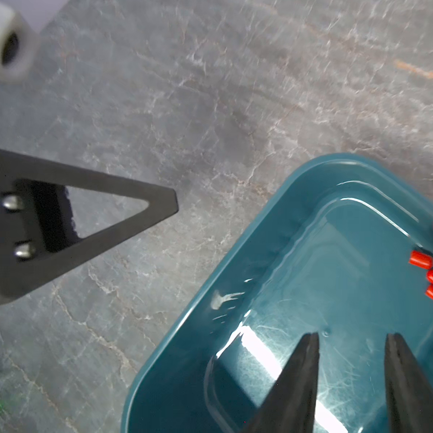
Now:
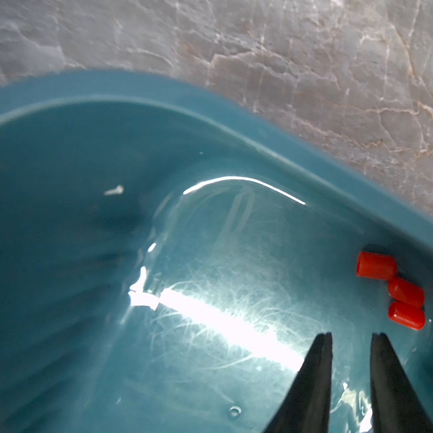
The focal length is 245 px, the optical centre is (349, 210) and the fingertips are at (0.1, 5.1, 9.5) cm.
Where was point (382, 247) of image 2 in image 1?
[426, 250]
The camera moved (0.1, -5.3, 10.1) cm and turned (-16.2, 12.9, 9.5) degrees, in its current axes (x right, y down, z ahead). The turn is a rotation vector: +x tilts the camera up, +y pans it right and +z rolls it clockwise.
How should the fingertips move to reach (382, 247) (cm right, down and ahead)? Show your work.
In image 1: (426, 250)
Lens distortion: small
With the camera's turn undone = (426, 250) rotated by (16.2, -12.9, -9.5) degrees = (368, 172)
Disparity in y = 172 − 247 = -75 px
Pixels from centre = 172 − 210 = -38 px
Depth = (focal length × move down − pixels from centre × move ahead) ÷ disparity = (245 × (-5.3) − (-38) × 10.1) ÷ (-75) = (-1298.5 − (-383.8)) ÷ (-75) = -914.7 ÷ (-75) = 12.2 cm
Right of the camera ≈ 1.7 cm
Down from the camera ≈ 1.7 cm
From the fingertips = (right, down, depth) − fingertips = (1.7, 1.7, 12.2) − (0.1, 5.1, 9.5) = (1.6, -3.4, 2.7) cm
Between the fingers? no
